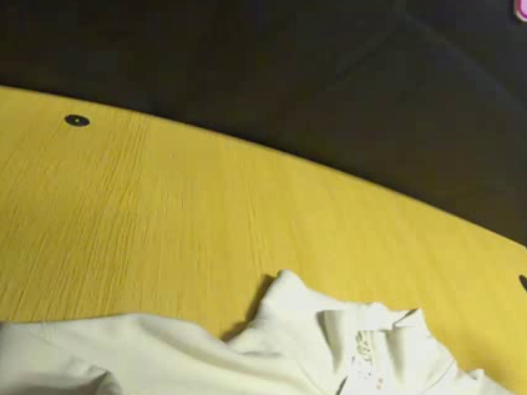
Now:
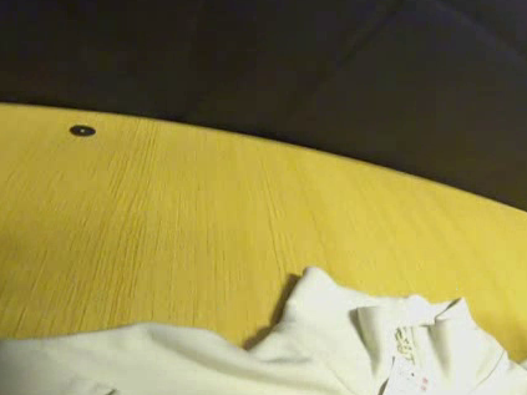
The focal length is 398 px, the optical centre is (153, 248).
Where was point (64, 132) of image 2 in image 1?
[59, 121]
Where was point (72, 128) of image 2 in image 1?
[67, 117]
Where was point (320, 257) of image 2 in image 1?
[293, 260]
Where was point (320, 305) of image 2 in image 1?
[291, 306]
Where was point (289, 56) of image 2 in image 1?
[286, 69]
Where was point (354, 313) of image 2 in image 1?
[321, 315]
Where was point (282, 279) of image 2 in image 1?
[257, 279]
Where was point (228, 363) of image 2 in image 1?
[210, 354]
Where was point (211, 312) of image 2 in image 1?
[192, 305]
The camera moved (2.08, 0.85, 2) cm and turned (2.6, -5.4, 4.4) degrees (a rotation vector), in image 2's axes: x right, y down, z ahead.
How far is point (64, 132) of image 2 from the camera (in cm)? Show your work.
Same point in image 1: (59, 121)
Lens distortion: too large to triangulate
Depth ~ 39.6 cm
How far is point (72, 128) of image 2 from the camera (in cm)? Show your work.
Same point in image 1: (67, 117)
Lens distortion: too large to triangulate
Depth ~ 40.1 cm
